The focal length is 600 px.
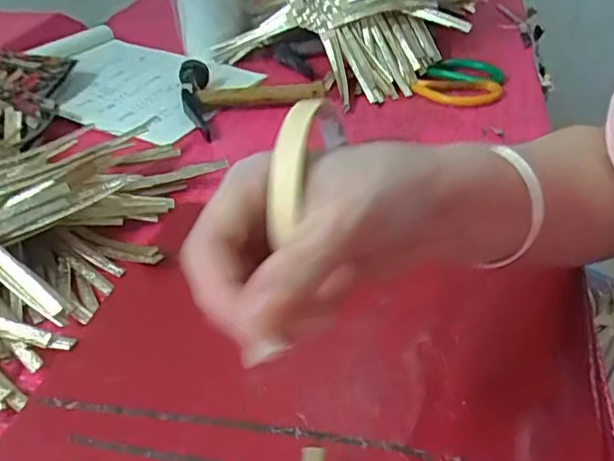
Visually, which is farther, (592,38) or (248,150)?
(592,38)

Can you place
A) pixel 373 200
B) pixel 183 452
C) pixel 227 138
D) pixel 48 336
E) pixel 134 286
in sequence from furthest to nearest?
pixel 227 138
pixel 134 286
pixel 48 336
pixel 183 452
pixel 373 200

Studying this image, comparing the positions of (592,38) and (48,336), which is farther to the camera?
(592,38)

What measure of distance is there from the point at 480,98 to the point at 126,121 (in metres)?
0.38

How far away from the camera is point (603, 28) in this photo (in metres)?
1.49

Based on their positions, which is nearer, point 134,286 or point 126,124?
point 134,286

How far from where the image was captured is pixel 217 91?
663 mm

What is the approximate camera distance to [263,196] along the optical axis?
0.676 feet

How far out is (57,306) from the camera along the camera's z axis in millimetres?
399

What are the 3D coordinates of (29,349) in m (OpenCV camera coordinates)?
(-0.174, 0.075, 0.375)

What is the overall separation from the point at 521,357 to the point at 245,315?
0.24 m

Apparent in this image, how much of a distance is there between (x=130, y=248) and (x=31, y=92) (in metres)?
0.31

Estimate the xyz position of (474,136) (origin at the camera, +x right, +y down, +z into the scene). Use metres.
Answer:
(0.167, -0.094, 0.596)

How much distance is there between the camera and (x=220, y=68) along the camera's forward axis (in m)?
0.76

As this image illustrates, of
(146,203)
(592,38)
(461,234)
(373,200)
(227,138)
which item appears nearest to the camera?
(373,200)

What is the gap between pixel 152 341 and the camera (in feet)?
1.21

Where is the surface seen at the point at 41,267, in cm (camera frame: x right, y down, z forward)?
(-19.5, 2.8, 44.0)

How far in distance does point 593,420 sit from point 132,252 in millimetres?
318

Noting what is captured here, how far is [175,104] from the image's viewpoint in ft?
2.21

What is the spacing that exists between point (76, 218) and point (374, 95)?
0.35 m

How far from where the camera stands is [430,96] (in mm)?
656

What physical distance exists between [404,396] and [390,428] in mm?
21

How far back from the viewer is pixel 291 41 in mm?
717
